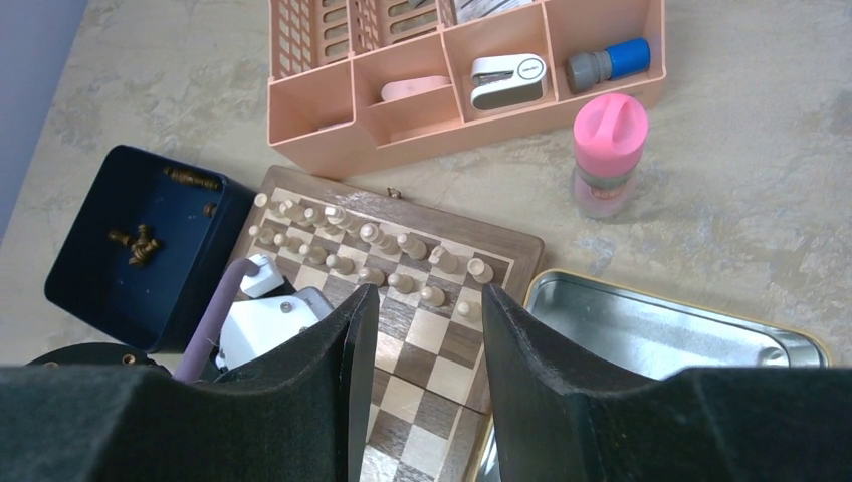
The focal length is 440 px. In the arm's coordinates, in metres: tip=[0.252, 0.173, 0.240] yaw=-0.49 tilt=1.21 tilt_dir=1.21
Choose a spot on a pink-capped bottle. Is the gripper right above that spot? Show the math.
Pink-capped bottle: pixel (611, 125)
Where the gripper would land: (520, 342)
Offset right in the image ≈ 0.075 m
Offset up in the image ≈ 0.107 m
Image right, in the arm's axes = (cos(yaw), sin(yaw)) = (cos(-0.49), sin(-0.49)) = (0.882, -0.471)
Image up, in the arm's axes = (-sin(yaw), cos(yaw)) = (0.471, 0.882)
Move = offset right × image right + offset up × image up = 0.075 × (0.882, -0.471) + 0.107 × (0.471, 0.882) = (0.117, 0.059) m
New position = tip + move = (0.252, 0.173) + (0.117, 0.059) = (0.369, 0.232) m
Distance to move = √(0.117² + 0.059²) = 0.131 m
Lined up (within 0.02 m)? 0.131 ≥ 0.02, so no
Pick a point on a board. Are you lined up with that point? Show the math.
Board: pixel (430, 407)
Where the gripper would land: (520, 342)
Offset right in the image ≈ -0.069 m
Offset up in the image ≈ -0.051 m
Image right, in the arm's axes = (cos(yaw), sin(yaw)) = (cos(-0.49), sin(-0.49)) = (0.882, -0.471)
Image up, in the arm's axes = (-sin(yaw), cos(yaw)) = (0.471, 0.882)
Move = offset right × image right + offset up × image up = -0.069 × (0.882, -0.471) + (-0.051) × (0.471, 0.882) = (-0.085, -0.012) m
New position = tip + move = (0.252, 0.173) + (-0.085, -0.012) = (0.167, 0.161) m
Distance to move = √((-0.085)² + (-0.012)²) = 0.086 m
Lined up (within 0.02 m)? 0.086 ≥ 0.02, so no
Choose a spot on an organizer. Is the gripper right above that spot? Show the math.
Organizer: pixel (353, 45)
Where the gripper would land: (520, 342)
Offset right in the image ≈ -0.116 m
Offset up in the image ≈ 0.245 m
Image right, in the arm's axes = (cos(yaw), sin(yaw)) = (cos(-0.49), sin(-0.49)) = (0.882, -0.471)
Image up, in the arm's axes = (-sin(yaw), cos(yaw)) = (0.471, 0.882)
Move = offset right × image right + offset up × image up = -0.116 × (0.882, -0.471) + 0.245 × (0.471, 0.882) = (0.013, 0.271) m
New position = tip + move = (0.252, 0.173) + (0.013, 0.271) = (0.265, 0.444) m
Distance to move = √(0.013² + 0.271²) = 0.271 m
Lined up (within 0.02 m)? 0.271 ≥ 0.02, so no
